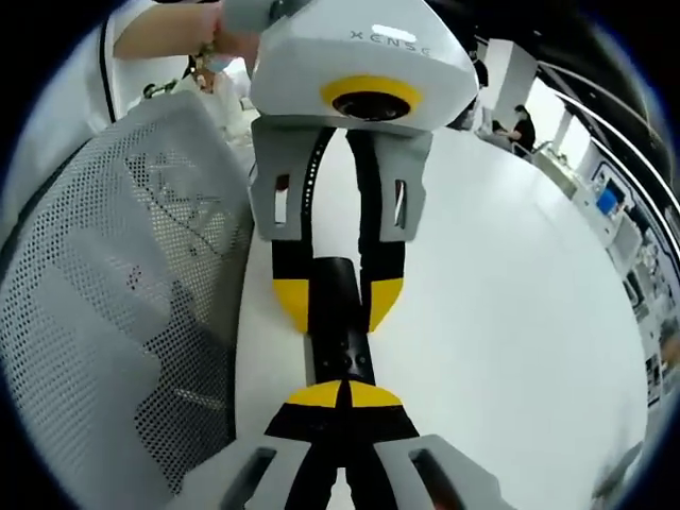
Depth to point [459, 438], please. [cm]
11.3cm

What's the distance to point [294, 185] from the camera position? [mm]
106mm

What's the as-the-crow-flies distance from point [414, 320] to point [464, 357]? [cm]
5.4cm

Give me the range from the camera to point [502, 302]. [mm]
189mm

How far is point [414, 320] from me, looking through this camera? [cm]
17.0cm

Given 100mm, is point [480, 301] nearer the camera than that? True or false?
False

